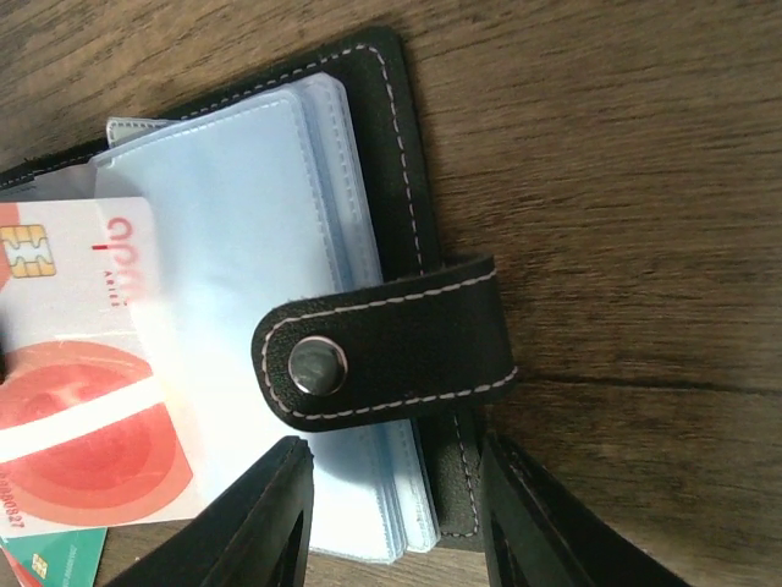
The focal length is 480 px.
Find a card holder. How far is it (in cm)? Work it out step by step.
Location: (422, 336)
Edge pixels: (253, 352), (492, 262)
Size in pixels = sqrt((492 - 253)^2 + (352 - 262)^2) = 255 px
Real size: about 4.1 cm
Distance = focal length * real size / size in pixels = 480 * 4.1 / 255 = 7.7 cm
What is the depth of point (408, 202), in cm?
8.5
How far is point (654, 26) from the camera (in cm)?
6.8
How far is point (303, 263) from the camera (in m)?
0.089
